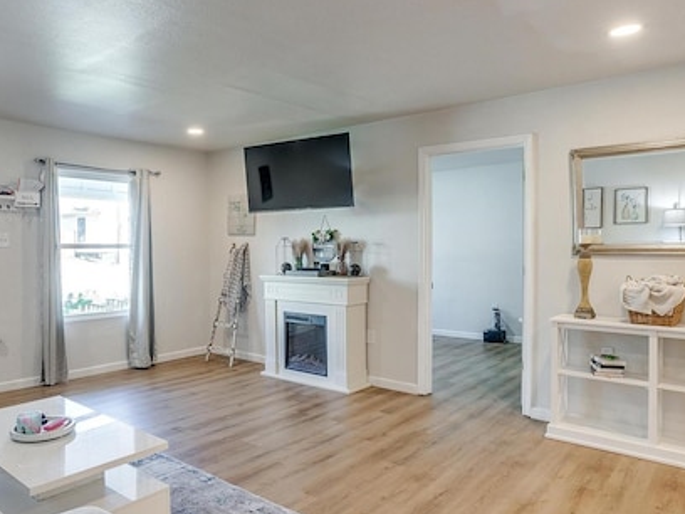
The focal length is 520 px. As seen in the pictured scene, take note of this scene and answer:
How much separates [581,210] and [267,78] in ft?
7.83

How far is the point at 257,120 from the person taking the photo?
475cm

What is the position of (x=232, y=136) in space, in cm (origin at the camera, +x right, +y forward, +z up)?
(-118, 542, 127)

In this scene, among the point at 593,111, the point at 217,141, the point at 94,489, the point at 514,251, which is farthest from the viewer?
the point at 514,251

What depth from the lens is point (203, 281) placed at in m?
6.25

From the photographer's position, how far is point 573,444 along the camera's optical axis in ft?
11.8

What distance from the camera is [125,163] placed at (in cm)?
538

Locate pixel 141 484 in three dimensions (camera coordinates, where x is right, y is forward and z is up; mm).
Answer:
(-926, 2305, -1047)

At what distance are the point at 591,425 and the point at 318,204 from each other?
2.85 m

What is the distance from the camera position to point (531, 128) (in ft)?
13.4

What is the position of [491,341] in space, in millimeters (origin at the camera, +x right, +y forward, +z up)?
(1954, 7212, -1137)

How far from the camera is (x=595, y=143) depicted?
3823 mm

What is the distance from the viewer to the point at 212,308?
6326 millimetres

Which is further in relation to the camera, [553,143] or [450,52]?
[553,143]

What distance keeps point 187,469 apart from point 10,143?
3.47 meters

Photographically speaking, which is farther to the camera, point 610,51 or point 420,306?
point 420,306

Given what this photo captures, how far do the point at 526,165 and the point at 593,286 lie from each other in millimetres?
999

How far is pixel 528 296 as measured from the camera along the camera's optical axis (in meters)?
4.08

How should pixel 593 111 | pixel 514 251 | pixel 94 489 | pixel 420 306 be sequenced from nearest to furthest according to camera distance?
pixel 94 489 < pixel 593 111 < pixel 420 306 < pixel 514 251

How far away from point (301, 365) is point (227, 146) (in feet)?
8.76

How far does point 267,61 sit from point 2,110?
2539 millimetres

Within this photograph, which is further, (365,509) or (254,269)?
(254,269)

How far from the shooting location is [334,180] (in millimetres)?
4883
